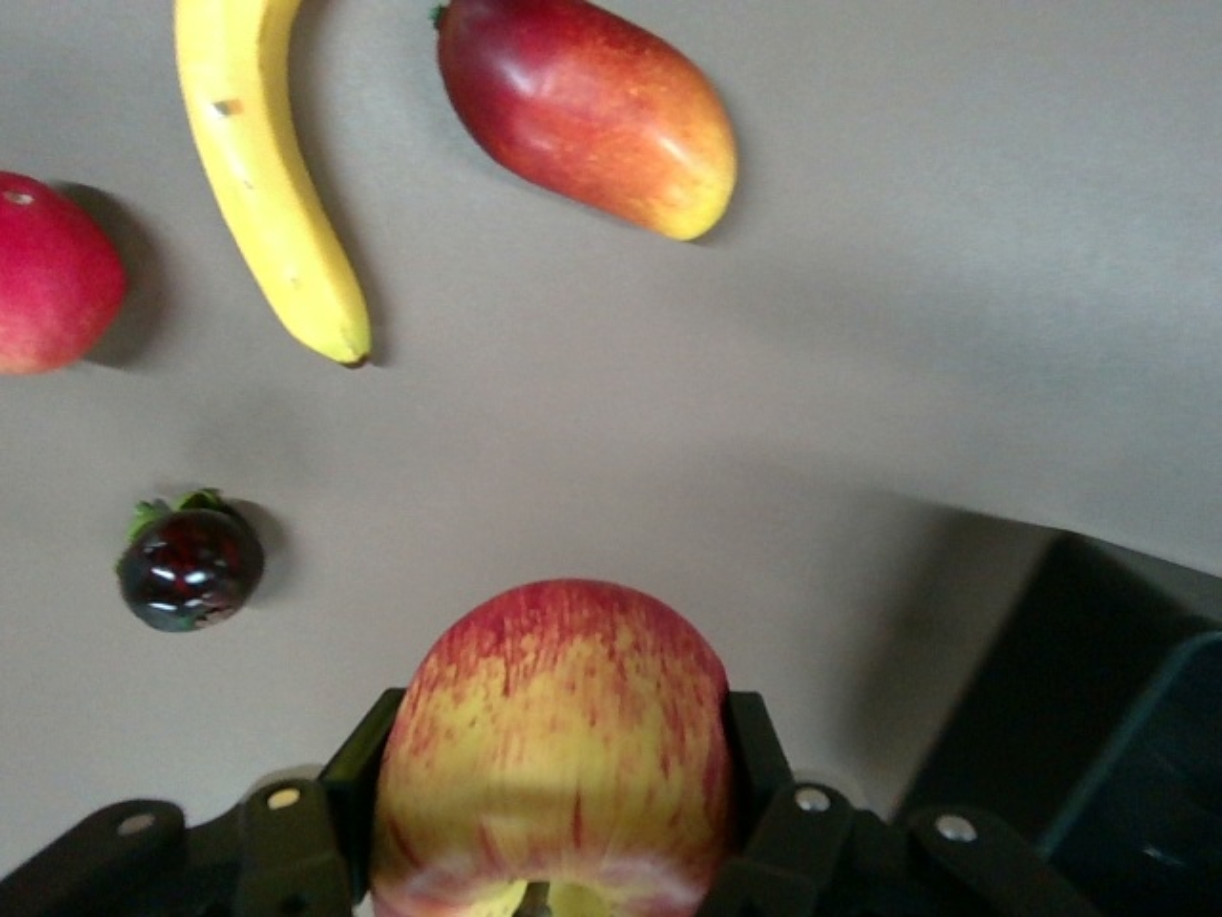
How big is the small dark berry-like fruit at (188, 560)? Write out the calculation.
Physical span ≈ 5.6 cm
Endpoints: (179, 508), (201, 627)
Span in the image = √((201 − 179)² + (627 − 508)²) = 121 px
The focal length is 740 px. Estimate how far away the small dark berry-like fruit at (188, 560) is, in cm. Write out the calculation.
Distance = focal length × physical span ÷ span in the image = 740 × 5.6 ÷ 121 = 34.2 cm
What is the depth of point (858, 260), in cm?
31.5
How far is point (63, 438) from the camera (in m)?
0.364
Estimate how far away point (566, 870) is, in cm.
11.0
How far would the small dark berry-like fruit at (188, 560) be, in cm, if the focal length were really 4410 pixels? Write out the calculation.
Distance = focal length × physical span ÷ span in the image = 4410 × 5.6 ÷ 121 = 204.1 cm
